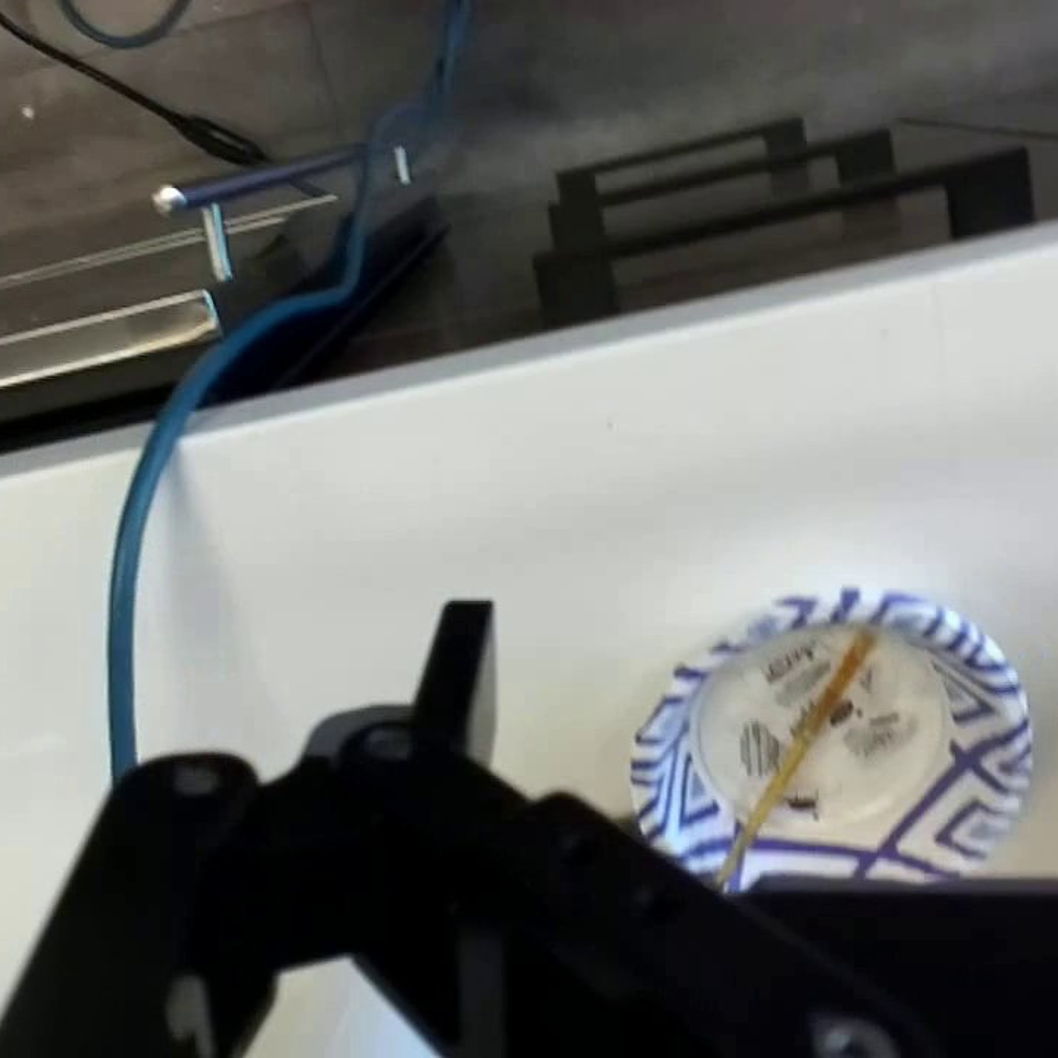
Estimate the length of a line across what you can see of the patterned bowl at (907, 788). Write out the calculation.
Physical span ≈ 14.4 cm
Edges: (633, 746), (1029, 727)
Apparent span = √((1029 − 633)² + (746 − 727)²) = 396 px
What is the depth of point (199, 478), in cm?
38.8
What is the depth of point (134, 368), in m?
0.420
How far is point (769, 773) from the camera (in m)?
0.438
